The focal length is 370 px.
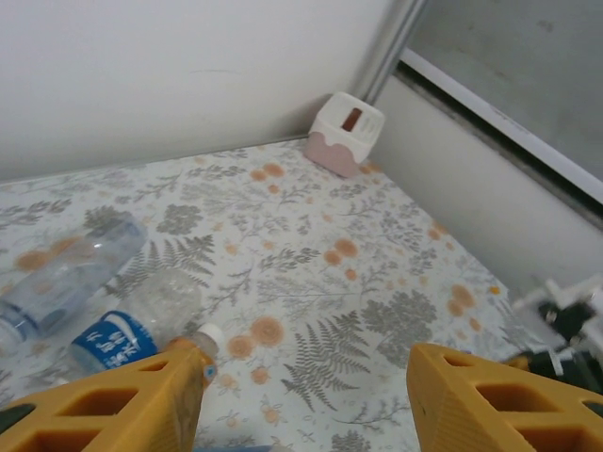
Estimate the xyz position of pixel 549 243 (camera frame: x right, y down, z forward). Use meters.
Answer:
(0.500, 0.034, 0.728)

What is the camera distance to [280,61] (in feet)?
2.246

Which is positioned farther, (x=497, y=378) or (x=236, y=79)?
(x=236, y=79)

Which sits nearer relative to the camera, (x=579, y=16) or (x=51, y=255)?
(x=51, y=255)

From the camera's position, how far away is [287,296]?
503mm

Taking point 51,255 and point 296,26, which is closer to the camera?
point 51,255

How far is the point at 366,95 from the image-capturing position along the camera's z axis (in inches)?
34.17

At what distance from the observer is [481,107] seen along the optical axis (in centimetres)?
74.6

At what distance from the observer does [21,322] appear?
1.076 ft

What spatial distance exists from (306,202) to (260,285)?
0.209 m

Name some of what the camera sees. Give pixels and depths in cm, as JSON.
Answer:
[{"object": "blue-labelled bottle", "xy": [122, 335], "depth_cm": 32.9}]

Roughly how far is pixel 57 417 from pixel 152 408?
0.015 m

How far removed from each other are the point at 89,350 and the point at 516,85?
0.796 meters

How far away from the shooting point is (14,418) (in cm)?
6.1

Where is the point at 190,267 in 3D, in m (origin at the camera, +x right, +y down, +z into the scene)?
(-0.138, 0.054, 0.480)

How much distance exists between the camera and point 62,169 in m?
0.559

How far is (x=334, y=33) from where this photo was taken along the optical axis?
2.362 feet

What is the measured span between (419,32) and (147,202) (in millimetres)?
670
